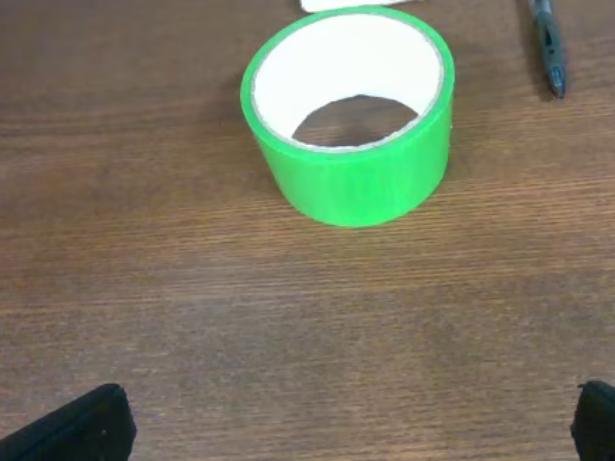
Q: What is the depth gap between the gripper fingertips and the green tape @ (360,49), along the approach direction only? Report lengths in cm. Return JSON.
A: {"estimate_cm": 17.0}
